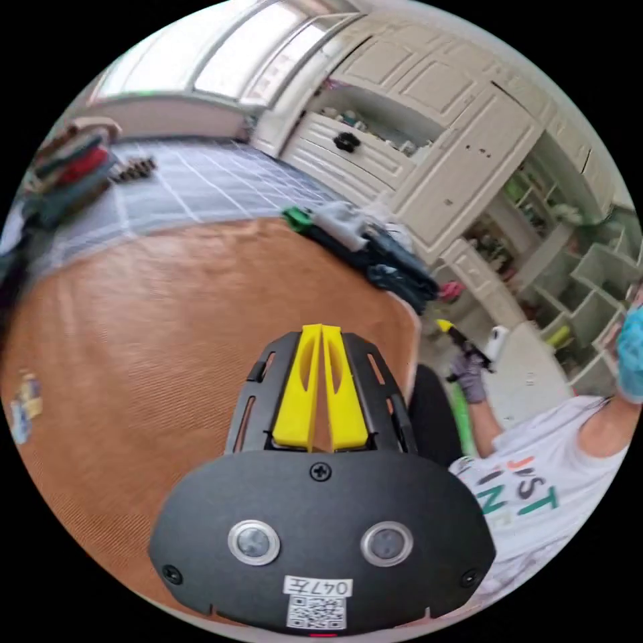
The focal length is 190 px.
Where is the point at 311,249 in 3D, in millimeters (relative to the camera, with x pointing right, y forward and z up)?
(-46, 750, 322)

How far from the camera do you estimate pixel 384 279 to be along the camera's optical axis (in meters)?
0.872

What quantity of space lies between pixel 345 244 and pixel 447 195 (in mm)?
1346

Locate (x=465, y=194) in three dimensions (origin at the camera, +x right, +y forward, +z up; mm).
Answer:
(1251, 1123, 1162)

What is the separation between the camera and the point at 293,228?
782 mm

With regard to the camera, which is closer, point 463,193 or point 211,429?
point 211,429

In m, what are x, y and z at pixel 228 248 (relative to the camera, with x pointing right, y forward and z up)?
(-0.282, 0.498, 0.234)

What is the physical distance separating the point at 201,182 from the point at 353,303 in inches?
39.49

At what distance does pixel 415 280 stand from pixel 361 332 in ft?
1.935

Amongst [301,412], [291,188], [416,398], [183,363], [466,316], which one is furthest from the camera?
[466,316]

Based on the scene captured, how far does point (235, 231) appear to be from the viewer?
22.37 inches

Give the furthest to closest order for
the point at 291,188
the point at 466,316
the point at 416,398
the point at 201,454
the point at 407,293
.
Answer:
the point at 466,316, the point at 291,188, the point at 407,293, the point at 416,398, the point at 201,454

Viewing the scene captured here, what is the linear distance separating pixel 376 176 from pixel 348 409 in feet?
6.668

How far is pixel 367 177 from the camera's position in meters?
1.445

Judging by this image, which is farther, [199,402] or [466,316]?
[466,316]

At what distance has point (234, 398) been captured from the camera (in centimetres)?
28.1

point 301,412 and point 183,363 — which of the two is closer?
point 301,412

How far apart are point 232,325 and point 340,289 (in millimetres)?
414

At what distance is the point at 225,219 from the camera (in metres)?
0.586

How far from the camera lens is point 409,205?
1.417 meters

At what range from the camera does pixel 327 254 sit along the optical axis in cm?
78.8

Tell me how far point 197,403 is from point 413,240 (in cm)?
191.2

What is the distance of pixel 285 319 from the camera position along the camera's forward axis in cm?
45.1
